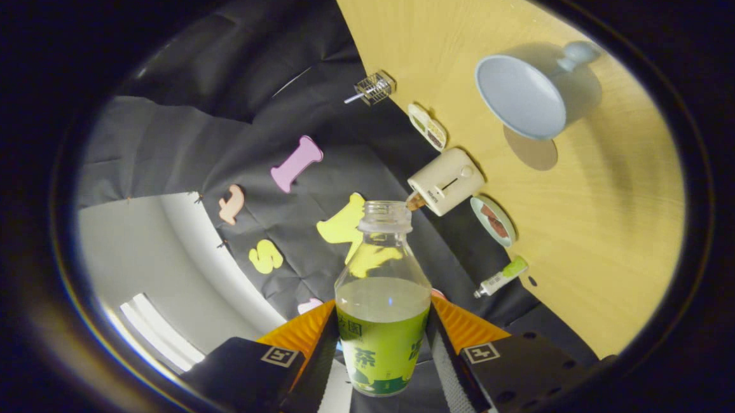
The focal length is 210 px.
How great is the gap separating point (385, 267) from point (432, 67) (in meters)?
0.47

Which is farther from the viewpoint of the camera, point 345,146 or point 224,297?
point 224,297

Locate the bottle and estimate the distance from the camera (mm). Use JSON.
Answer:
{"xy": [383, 299], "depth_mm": 99}

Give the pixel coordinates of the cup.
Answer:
[521,96]

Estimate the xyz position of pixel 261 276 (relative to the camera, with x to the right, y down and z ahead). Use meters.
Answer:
(-0.680, 0.492, 1.089)

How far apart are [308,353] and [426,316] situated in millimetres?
77

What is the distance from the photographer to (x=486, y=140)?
0.40 m

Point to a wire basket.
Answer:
[374,88]

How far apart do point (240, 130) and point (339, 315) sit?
1206 millimetres

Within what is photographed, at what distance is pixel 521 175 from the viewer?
35.1 centimetres

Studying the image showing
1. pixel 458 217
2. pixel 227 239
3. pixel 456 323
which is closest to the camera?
pixel 456 323

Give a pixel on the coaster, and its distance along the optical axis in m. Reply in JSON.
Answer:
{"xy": [533, 150], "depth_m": 0.246}

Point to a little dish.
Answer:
(492, 220)

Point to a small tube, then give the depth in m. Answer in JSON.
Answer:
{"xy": [500, 278], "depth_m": 0.530}

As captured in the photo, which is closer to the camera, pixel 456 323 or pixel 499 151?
pixel 456 323

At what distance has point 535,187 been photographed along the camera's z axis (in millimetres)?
317

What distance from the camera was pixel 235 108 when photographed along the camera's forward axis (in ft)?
2.40

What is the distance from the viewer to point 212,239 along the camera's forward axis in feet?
4.14

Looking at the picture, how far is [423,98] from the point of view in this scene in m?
0.52

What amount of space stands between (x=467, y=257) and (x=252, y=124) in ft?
4.37

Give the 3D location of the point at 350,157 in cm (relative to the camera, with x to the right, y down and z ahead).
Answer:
(-7.3, -23.8, 84.0)

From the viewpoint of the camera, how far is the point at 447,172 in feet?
1.51

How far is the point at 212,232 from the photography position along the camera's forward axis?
1244mm
